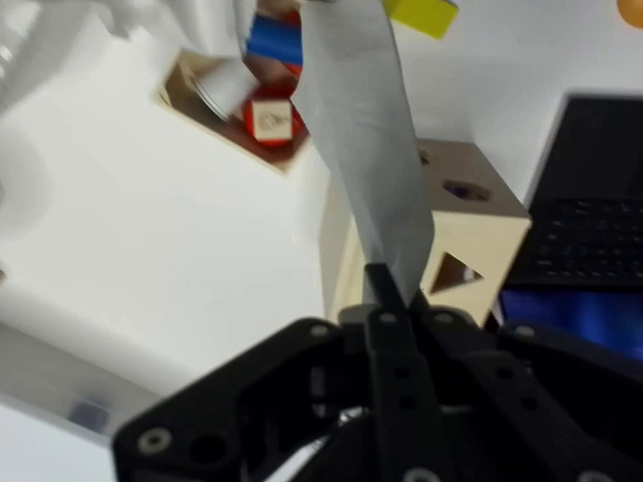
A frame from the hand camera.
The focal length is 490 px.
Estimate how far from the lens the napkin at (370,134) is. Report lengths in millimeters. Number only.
173
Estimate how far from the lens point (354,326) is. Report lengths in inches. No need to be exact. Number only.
5
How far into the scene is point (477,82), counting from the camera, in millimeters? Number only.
468
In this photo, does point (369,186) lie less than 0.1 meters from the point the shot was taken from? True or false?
False.
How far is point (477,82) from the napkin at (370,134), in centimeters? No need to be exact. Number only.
34
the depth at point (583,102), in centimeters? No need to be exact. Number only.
47
